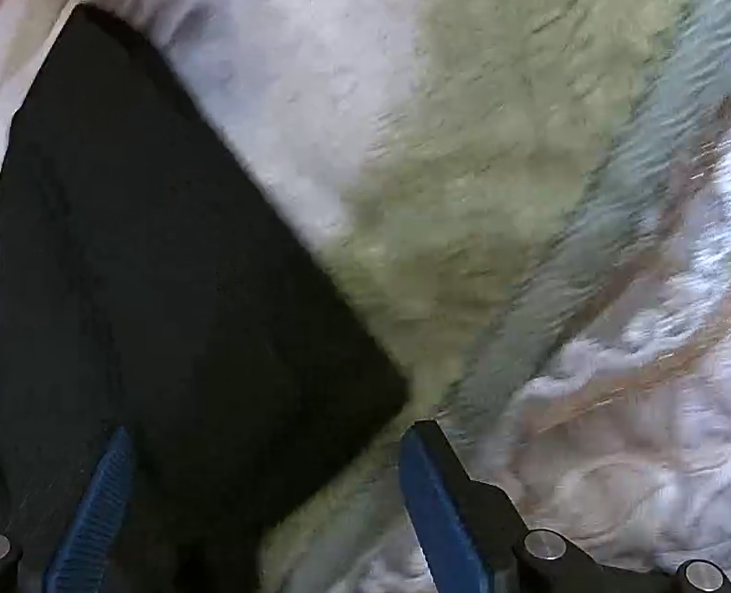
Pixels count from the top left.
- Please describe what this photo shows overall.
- A gripper with two blue-padded fingers is held over a dark item, which looks like folded cloth, lying on soft patterned fabric. The fabric has areas of green, white, grey-blue and brown, with a swirly texture at the right. The picture is a little blurry.
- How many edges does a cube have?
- Twelve edges
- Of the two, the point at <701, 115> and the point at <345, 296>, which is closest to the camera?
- the point at <701, 115>
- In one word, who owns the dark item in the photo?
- Unknown; the photo can't show that.
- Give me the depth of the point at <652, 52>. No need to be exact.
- 4 in
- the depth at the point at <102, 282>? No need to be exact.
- 7 in
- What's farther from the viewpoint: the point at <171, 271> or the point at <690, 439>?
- the point at <171, 271>
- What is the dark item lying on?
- Soft, patterned fabric
